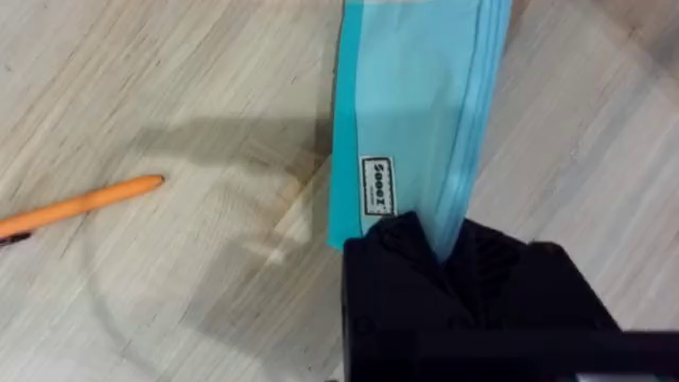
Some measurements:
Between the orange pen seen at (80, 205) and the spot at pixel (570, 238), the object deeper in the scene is the spot at pixel (570, 238).
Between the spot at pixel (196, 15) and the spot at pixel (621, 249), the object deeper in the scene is the spot at pixel (621, 249).
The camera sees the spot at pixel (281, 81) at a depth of 24.6 cm.
